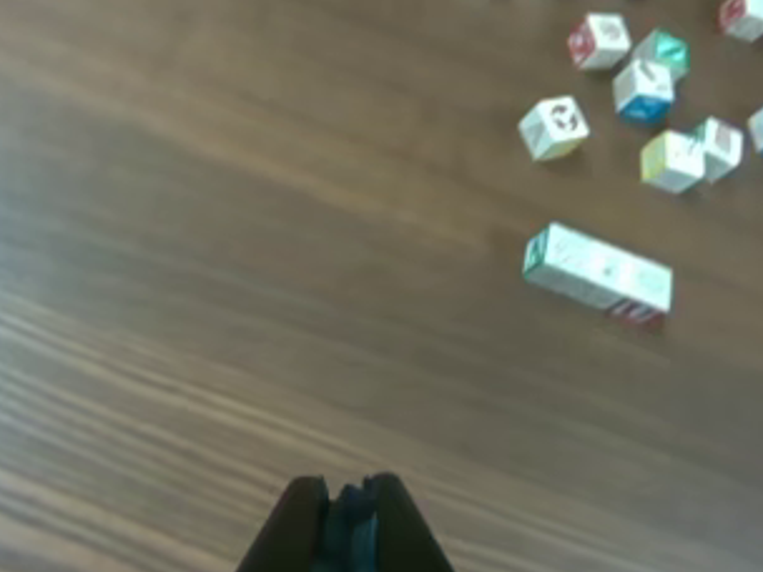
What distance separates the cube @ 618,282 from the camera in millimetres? 505mm
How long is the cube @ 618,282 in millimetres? 95mm
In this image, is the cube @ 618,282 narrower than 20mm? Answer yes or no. no
